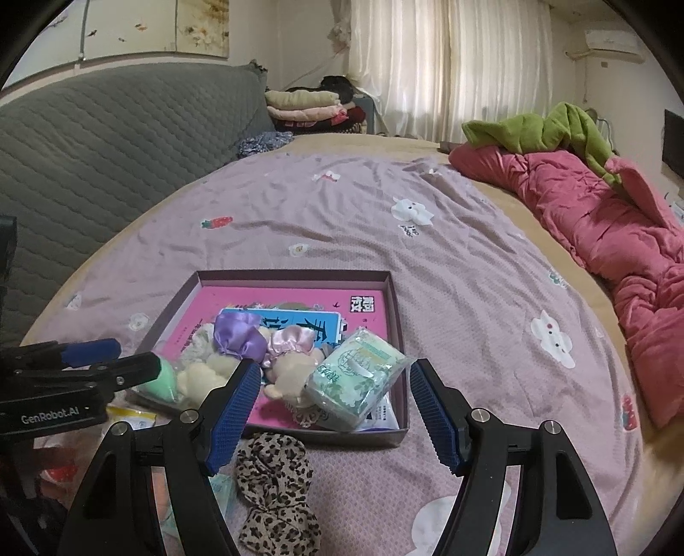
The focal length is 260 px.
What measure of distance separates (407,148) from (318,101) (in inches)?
31.26

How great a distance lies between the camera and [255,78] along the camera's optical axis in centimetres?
122.3

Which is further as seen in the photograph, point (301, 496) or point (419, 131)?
point (419, 131)

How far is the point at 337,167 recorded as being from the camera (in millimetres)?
784

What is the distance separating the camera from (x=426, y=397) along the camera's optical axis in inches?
3.65

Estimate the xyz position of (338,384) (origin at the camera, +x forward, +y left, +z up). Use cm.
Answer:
(18.9, -0.1, -6.8)

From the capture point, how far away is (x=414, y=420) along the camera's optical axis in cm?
22.0

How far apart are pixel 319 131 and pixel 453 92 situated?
1524mm

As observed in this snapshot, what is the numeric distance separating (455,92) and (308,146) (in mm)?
1897

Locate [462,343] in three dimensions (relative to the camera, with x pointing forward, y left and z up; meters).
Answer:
(0.287, -0.149, -0.060)

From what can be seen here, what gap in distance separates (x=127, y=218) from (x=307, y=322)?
0.710m

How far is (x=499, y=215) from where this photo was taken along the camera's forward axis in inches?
21.02

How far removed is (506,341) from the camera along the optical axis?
282 millimetres

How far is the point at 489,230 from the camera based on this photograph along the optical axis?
47.6 centimetres

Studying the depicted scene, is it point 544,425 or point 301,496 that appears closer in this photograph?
point 544,425

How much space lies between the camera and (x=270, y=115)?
1.481 meters

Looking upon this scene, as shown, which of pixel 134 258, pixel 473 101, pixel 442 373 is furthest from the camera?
pixel 473 101

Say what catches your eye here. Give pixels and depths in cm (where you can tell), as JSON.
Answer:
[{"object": "lilac printed sheet", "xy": [470, 265], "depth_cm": 39.7}, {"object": "shallow purple box", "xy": [390, 300], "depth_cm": 33.0}, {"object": "purple satin bow", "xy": [237, 338], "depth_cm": 22.4}, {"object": "pink quilt", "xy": [599, 223]}, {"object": "grey quilted headboard", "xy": [107, 141]}, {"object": "leopard-print scrunchie", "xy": [274, 488], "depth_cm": 15.9}]
